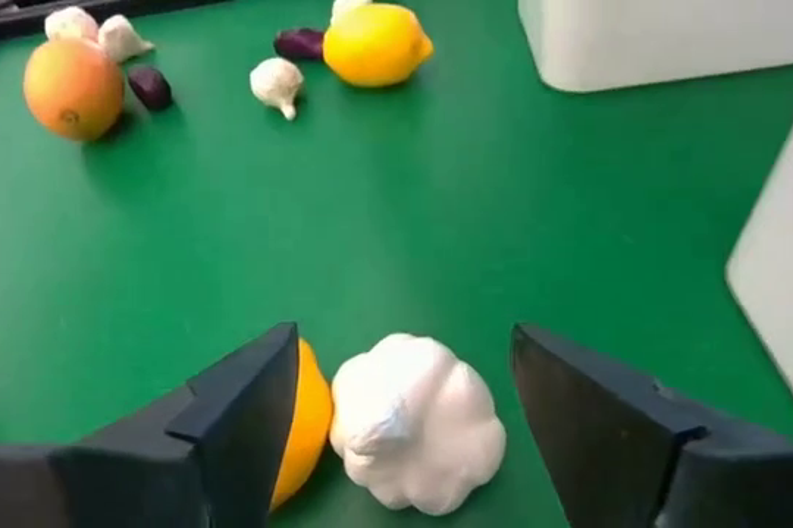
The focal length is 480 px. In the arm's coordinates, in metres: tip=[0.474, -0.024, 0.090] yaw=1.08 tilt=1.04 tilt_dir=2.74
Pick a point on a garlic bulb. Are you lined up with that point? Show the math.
Garlic bulb: at (417, 420)
Where the gripper would land if it went straight down: (422, 421)
Error right in the picture ~ -0.002 m
Error up in the picture ~ 0.001 m
Picture right, in the arm's axes = (cos(yaw), sin(yaw)) = (cos(1.08), sin(1.08)) = (0.471, 0.882)
Picture up, in the arm's axes = (-sin(yaw), cos(yaw)) = (-0.882, 0.471)
Move = error right * picture right + error up * picture up = -0.002 * (0.471, 0.882) + 0.001 * (-0.882, 0.471) = (-0.002, -0.001) m
Goal = tip + move = (0.474, -0.024) + (-0.002, -0.001) = (0.472, -0.025) m
Distance to move = sqrt((-0.002)**2 + (-0.001)**2) = 0.002 m
Lined up (within 0.02 m)? 0.002 < 0.02, so yes
